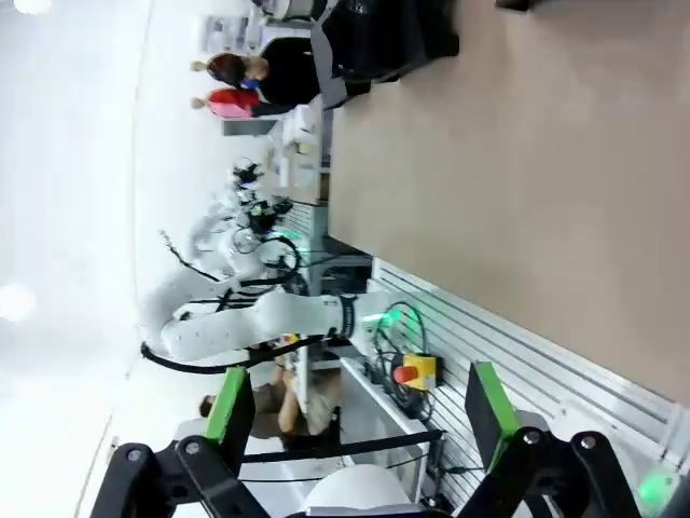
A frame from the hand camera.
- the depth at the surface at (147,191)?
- 471 cm
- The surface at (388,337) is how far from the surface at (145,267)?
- 462 cm
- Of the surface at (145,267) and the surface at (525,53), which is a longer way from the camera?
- the surface at (145,267)
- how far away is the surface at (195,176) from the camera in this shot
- 499 cm
